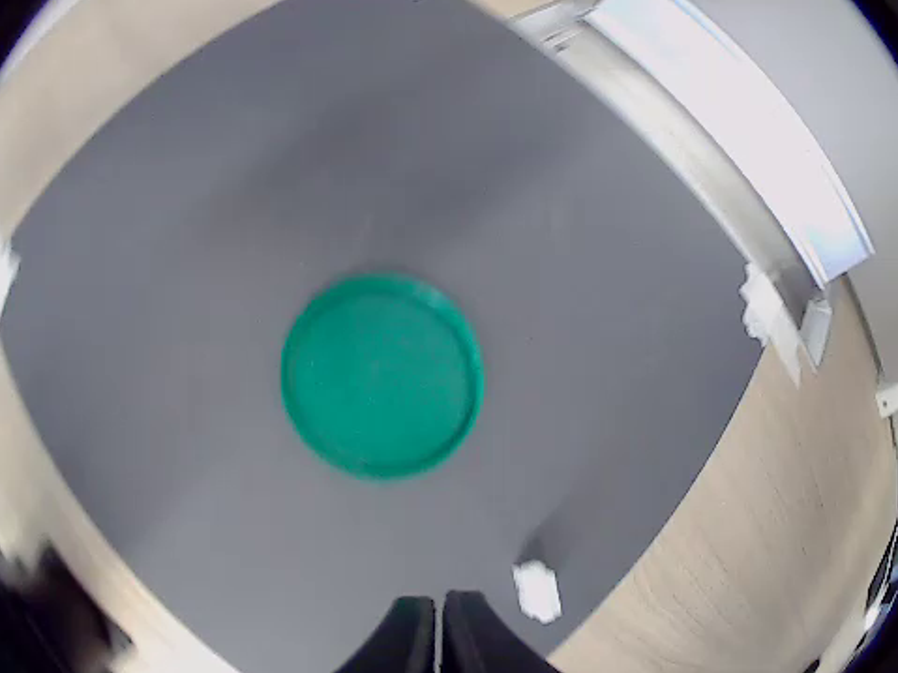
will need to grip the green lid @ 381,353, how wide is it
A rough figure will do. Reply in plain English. roughly 85mm
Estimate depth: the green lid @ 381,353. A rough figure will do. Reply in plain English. Roughly 222mm from the viewpoint.
